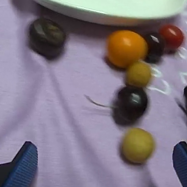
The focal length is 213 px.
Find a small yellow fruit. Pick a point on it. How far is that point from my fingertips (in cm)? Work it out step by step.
Where the fingertips would meet: pixel (103, 142), depth ≈ 13.1 cm
Small yellow fruit: pixel (138, 145), depth ≈ 14.1 cm
Forward = object depth − fingertip depth = 14.1 − 13.1 = 1.0 cm
Right of the fingertips ≈ 2.4 cm
Down from the fingertips ≈ 0.6 cm
Total distance = √(forward² + right² + down²) = √(1.0² + 2.4² + 0.6²) = 2.7 cm
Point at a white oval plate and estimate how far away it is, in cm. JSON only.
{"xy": [122, 0], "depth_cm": 27.0}
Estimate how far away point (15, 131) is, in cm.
14.4
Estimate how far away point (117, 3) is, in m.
0.26
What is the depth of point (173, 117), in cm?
18.4
